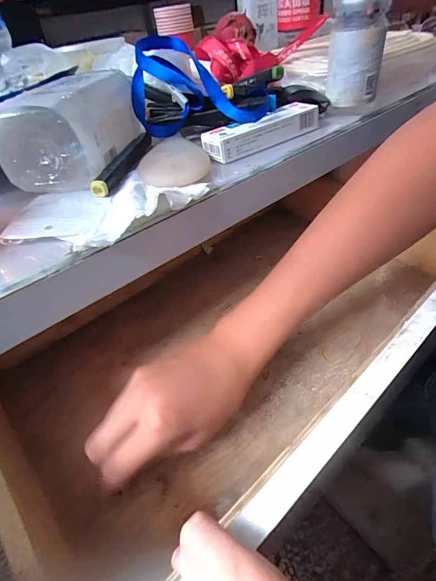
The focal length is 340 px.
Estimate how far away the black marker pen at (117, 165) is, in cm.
32.8
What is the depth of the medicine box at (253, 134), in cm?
34.7
